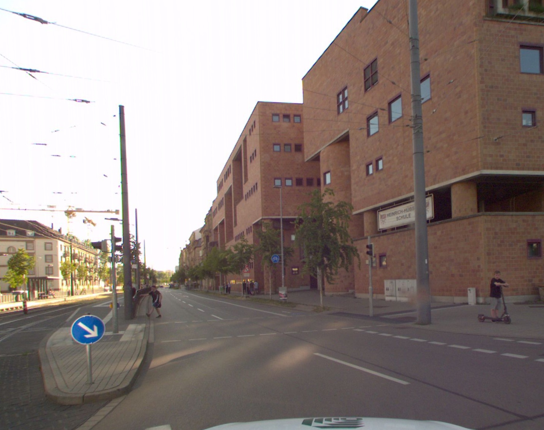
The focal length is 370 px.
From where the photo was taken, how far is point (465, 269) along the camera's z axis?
699 inches

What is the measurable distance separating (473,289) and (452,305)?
146 centimetres

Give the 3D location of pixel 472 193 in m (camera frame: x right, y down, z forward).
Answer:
(10.69, -1.19, 18.74)

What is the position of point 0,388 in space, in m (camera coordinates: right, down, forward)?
(-4.48, 2.90, 6.59)

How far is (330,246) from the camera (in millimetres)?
19627

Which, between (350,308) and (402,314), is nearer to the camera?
(402,314)

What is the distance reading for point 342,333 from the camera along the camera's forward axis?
444 inches

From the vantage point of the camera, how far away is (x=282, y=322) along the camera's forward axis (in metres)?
16.2

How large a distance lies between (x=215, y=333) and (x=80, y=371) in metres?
6.08

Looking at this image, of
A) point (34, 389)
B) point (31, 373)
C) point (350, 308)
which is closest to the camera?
point (34, 389)

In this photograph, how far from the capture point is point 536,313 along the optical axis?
1246cm

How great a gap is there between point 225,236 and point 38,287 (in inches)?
1061

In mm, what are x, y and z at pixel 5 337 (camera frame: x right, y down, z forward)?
(-9577, 4546, 14674)

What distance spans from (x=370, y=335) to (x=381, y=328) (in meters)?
1.60

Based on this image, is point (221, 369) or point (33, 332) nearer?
point (221, 369)

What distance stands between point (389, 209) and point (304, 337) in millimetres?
15995

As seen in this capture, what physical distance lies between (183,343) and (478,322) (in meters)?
9.56

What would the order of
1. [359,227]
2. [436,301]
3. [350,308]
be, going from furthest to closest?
[359,227] → [350,308] → [436,301]

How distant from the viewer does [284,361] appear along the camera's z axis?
290 inches

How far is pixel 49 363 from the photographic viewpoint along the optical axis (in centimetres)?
806

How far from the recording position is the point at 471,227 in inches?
695

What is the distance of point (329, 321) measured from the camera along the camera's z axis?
1554cm

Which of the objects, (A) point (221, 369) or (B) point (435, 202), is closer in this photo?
(A) point (221, 369)
